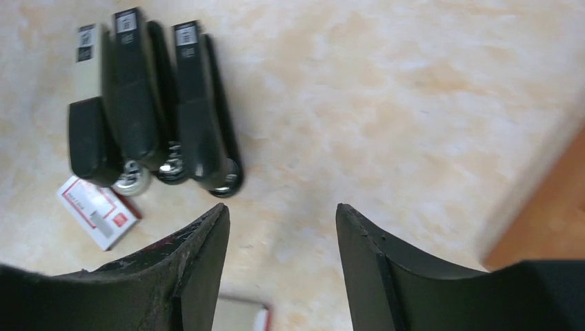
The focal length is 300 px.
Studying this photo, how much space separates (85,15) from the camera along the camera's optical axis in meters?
0.29

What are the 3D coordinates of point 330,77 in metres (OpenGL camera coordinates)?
(0.034, 0.082, -0.271)

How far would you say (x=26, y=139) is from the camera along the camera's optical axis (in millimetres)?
278

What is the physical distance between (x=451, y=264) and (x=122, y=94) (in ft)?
0.77

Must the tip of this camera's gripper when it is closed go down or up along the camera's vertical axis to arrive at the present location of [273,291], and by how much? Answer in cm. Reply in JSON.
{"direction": "down", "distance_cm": 8.3}

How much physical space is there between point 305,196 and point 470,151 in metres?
0.15

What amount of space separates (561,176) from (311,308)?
0.730 feet

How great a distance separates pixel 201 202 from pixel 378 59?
20.5 centimetres

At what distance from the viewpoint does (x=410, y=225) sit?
250mm

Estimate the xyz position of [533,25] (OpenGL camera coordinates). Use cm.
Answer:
(22.0, 13.0, -26.9)

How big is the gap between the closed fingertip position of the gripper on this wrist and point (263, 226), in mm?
113

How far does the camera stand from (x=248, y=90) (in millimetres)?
273

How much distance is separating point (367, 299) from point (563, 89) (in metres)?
0.29

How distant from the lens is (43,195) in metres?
0.27

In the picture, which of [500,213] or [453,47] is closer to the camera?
[500,213]

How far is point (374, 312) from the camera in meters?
0.09

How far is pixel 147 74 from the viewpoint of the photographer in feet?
0.75

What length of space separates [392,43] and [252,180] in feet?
0.58

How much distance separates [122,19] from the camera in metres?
0.25

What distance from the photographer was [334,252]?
25.0 cm

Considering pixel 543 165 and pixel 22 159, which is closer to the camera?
pixel 543 165

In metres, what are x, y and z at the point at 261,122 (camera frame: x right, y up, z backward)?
(-0.028, 0.041, -0.269)

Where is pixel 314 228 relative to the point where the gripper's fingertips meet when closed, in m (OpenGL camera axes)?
(0.022, -0.031, -0.105)

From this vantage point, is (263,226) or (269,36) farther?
(269,36)

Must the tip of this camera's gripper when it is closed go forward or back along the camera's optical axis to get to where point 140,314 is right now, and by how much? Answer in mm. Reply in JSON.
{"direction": "back", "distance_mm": 91}
